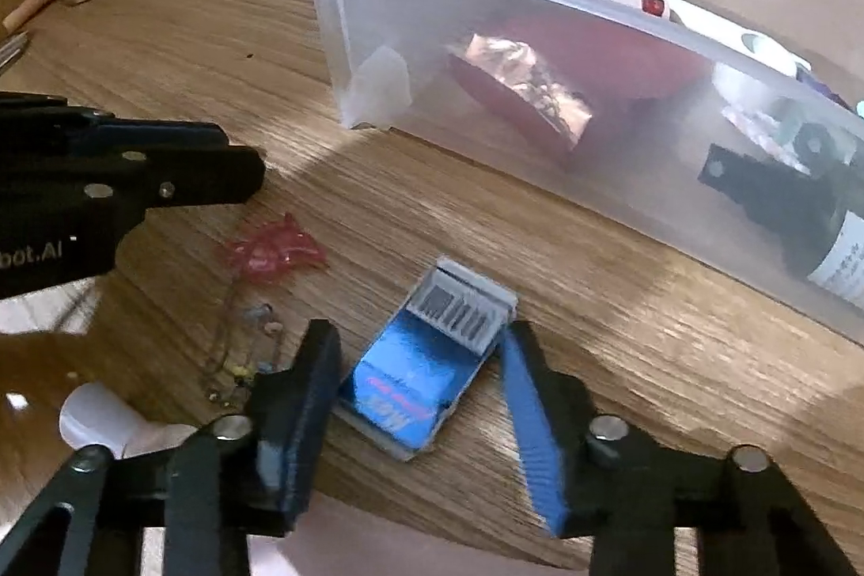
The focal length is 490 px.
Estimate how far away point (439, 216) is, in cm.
15.7
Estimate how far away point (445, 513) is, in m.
0.103
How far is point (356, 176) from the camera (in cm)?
16.8
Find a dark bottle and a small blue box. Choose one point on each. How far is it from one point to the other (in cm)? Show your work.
Dark bottle: pixel (830, 209), depth ~ 9.5 cm
Small blue box: pixel (422, 362), depth ~ 12.0 cm
Offset across the image ~ 11.5 cm
Depth offset = 12.0 - 9.5 = 2.5 cm
Straight-line distance = sqrt(offset across the image**2 + depth offset**2) = sqrt(11.5**2 + 2.5**2) = 11.8 cm
